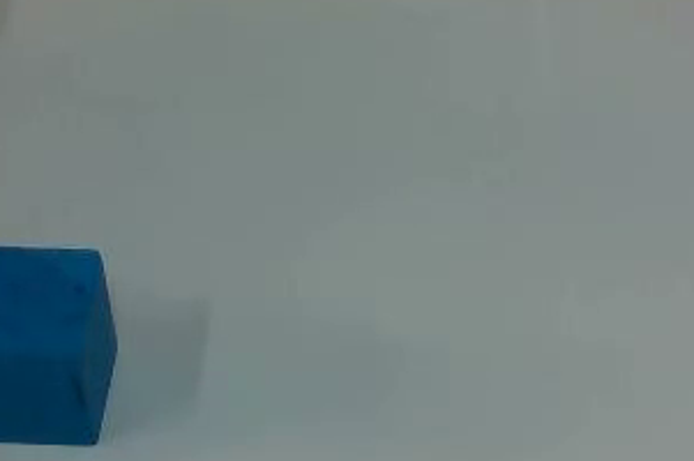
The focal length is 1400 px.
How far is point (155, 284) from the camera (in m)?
0.551
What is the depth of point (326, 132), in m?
0.609
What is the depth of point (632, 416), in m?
0.504
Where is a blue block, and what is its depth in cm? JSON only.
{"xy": [21, 342], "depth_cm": 46.5}
